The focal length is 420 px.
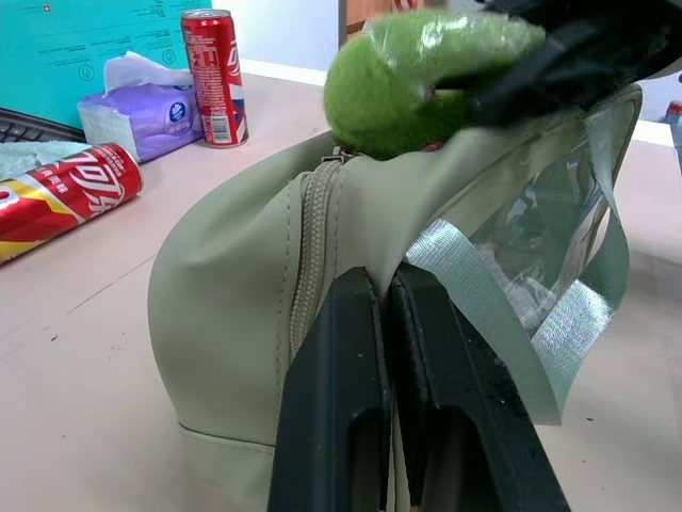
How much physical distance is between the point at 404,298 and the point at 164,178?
1.353 ft

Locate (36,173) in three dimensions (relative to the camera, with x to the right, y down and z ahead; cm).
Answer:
(-24.2, -6.6, 33.0)

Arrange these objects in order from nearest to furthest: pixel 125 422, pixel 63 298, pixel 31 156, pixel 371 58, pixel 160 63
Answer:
pixel 371 58
pixel 125 422
pixel 63 298
pixel 31 156
pixel 160 63

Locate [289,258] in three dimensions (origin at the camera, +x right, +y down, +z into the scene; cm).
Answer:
(-1.3, 0.1, 11.1)

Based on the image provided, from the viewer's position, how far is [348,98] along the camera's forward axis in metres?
0.12

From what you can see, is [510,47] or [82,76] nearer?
[510,47]

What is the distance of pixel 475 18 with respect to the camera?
11.7 cm

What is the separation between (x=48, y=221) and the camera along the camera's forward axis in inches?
12.86

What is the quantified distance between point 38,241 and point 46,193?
0.04m

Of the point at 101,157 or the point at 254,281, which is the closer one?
the point at 254,281

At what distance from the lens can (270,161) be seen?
0.13 metres

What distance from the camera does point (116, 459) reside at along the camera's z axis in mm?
203

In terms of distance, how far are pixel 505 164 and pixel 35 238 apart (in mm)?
348

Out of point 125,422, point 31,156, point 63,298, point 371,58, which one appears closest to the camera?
point 371,58

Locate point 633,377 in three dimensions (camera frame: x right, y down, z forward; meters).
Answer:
(0.172, 0.071, 0.241)

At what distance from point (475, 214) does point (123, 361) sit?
0.23 metres

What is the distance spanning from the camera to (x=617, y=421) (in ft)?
0.72

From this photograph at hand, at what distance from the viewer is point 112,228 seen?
0.36m

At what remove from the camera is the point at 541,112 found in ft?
0.42

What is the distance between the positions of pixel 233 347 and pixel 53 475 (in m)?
0.15

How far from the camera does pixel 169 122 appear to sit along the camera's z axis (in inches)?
18.13

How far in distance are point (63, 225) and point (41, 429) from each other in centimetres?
18.4

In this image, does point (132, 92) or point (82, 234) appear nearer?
point (82, 234)
